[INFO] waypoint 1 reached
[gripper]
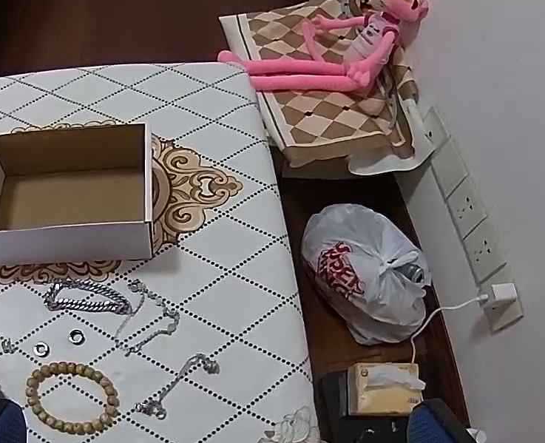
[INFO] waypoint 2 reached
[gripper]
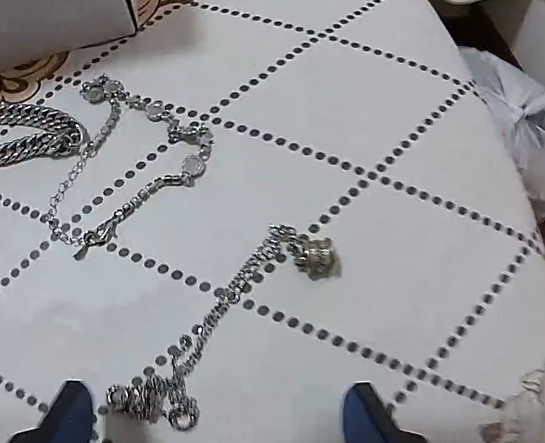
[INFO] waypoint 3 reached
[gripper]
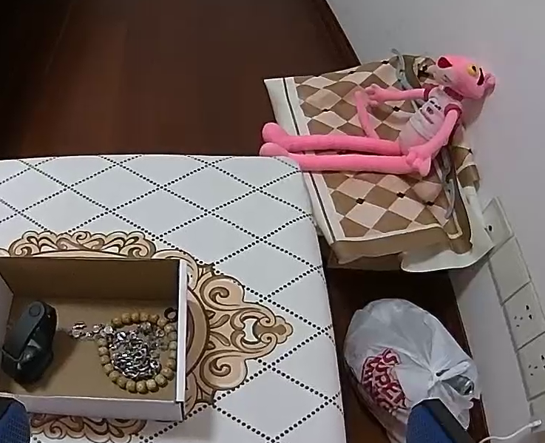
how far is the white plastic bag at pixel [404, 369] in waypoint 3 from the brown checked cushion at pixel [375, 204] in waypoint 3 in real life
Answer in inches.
Around 12.0 in, point to point.
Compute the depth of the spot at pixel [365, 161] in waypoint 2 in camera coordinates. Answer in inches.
Roughly 6.3 in.
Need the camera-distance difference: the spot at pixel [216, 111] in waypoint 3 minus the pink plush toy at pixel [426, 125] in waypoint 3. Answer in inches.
18.2 in more distance.
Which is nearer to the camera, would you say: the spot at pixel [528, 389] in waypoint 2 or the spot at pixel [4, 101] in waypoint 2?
The spot at pixel [528, 389] in waypoint 2 is closer.
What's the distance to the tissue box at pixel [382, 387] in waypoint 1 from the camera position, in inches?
Somewhere near 30.7 in.
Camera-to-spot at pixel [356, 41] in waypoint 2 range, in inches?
The camera is 7.2 in from the spot at pixel [356, 41] in waypoint 2.
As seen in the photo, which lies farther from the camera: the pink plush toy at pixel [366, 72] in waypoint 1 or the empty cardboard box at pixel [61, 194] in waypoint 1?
The pink plush toy is further away.
